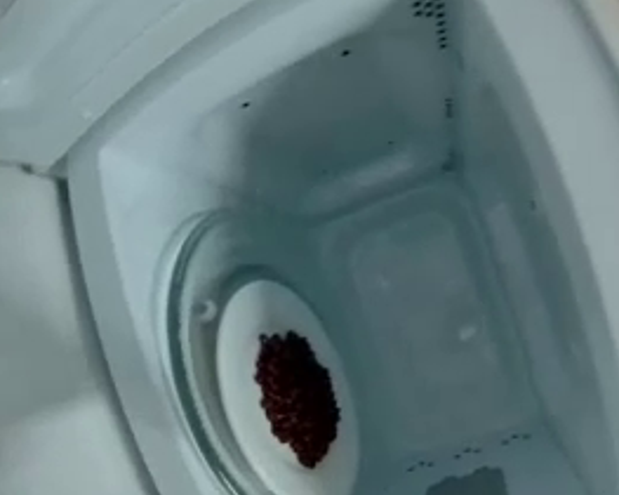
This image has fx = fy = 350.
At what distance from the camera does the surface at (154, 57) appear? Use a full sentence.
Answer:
In this image, the depth of the surface at (154, 57) is roughly 15.7 cm.
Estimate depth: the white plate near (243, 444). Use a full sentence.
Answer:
From the viewpoint of this photo, the white plate near (243, 444) is 16.8 cm away.
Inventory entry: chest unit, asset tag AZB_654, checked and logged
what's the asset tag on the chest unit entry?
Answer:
AZB_654
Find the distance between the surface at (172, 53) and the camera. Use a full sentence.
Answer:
From where the picture was taken, the surface at (172, 53) is about 15.8 cm away.
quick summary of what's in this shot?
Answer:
A view down into a pale, open box-like compartment with small dark holes in its walls, holding a white oval dish with a heap of small dark red pieces on it.
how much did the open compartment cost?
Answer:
Can't tell from the photo
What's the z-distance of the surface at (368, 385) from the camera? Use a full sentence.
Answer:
Seen from the camera, the surface at (368, 385) lies at a depth of 36.7 cm.
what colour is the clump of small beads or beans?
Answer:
Dark reddish brown
